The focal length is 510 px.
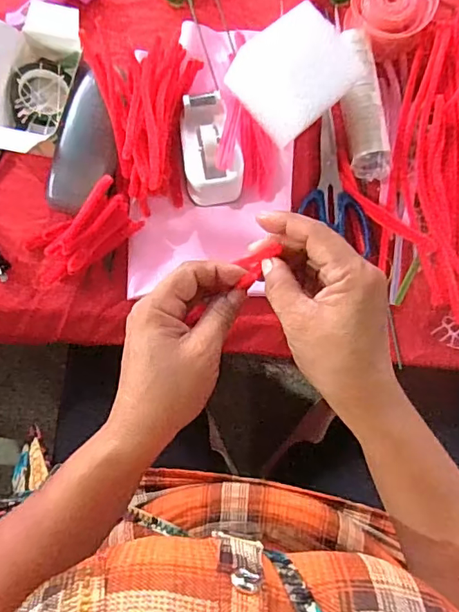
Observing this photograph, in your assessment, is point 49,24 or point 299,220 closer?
point 299,220

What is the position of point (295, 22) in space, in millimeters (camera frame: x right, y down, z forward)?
(59, -252, 462)

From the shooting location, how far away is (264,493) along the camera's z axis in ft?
1.401

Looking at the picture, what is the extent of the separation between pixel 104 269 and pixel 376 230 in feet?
0.892

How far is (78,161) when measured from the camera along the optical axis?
0.488 meters

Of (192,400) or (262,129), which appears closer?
(192,400)

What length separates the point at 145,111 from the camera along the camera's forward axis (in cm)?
46.8

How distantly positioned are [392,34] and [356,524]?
47.6cm

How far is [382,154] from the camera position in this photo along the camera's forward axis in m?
0.503

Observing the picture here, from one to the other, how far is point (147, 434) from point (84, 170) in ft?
0.983

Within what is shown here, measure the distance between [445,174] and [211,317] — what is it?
1.051ft

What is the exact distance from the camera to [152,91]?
18.67 inches

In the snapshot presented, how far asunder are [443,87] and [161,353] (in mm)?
413

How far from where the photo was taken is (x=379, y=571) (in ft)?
0.823

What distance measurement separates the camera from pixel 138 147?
0.468m

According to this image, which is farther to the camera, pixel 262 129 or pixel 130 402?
pixel 262 129

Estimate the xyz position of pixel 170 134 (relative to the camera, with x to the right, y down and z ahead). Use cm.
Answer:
(-5.6, -16.4, 49.0)

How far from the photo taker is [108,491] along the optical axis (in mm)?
307

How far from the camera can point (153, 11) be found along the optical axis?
0.553 metres

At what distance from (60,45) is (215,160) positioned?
0.661ft

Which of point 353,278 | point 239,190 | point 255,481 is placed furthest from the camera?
point 239,190

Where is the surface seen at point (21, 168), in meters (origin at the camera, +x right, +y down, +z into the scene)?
(-0.212, -0.140, 0.519)

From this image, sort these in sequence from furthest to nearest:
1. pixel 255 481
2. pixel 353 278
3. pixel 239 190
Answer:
1. pixel 239 190
2. pixel 255 481
3. pixel 353 278
